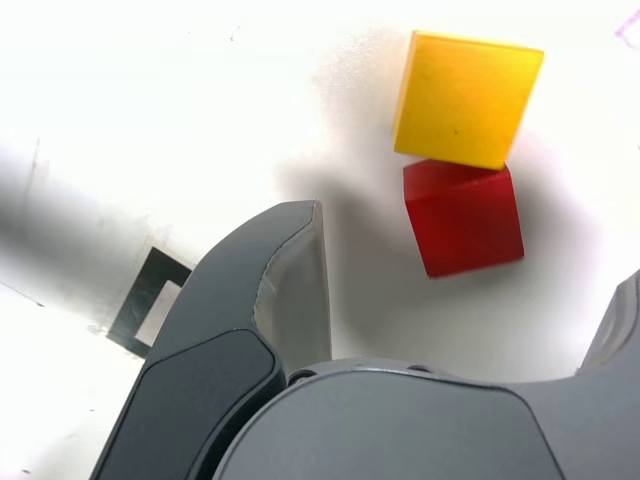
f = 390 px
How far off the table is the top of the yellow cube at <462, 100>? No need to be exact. 42 millimetres.
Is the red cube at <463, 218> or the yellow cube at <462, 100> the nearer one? The yellow cube.
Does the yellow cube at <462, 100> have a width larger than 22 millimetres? Yes.
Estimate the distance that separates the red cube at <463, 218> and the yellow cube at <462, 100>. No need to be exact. 47 millimetres.
